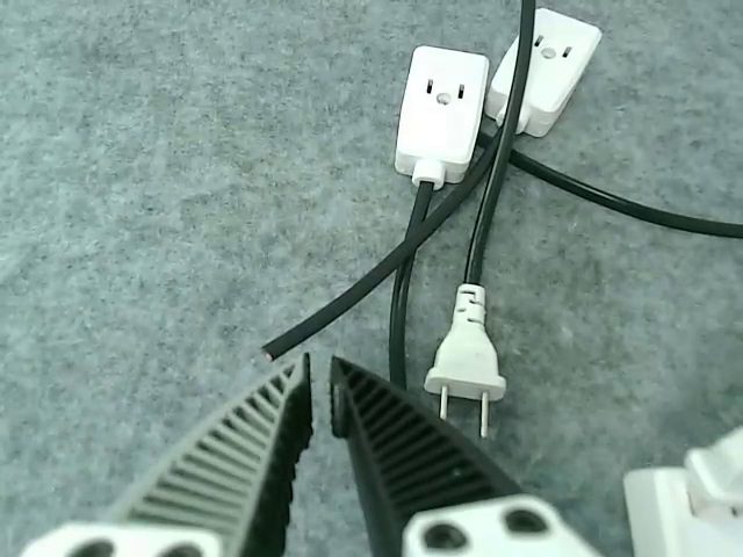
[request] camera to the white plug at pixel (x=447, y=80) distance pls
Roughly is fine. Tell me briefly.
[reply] The white plug at pixel (x=447, y=80) appears at a camera distance of 17cm.
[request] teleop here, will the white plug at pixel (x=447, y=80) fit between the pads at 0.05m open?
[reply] yes
